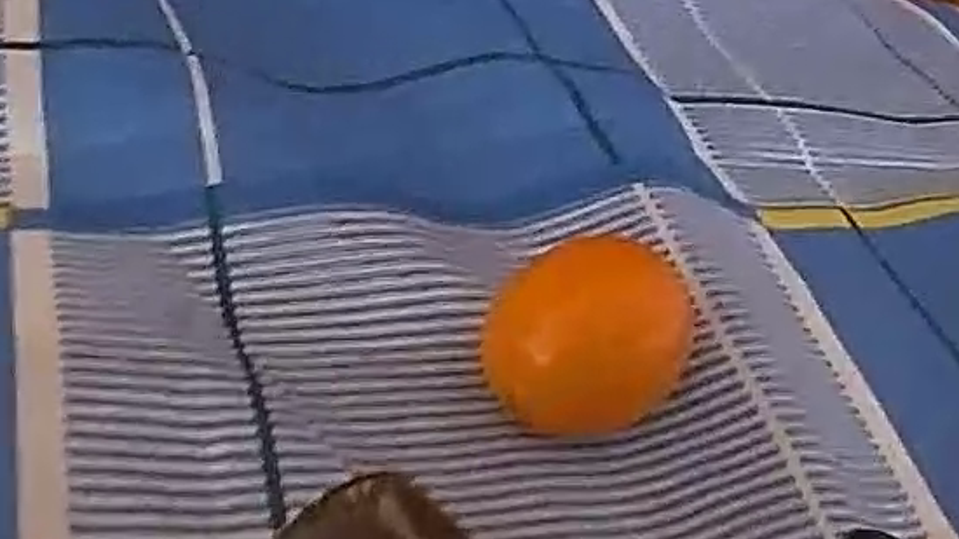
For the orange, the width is 4.0 centimeters.
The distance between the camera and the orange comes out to 17.8 centimeters.
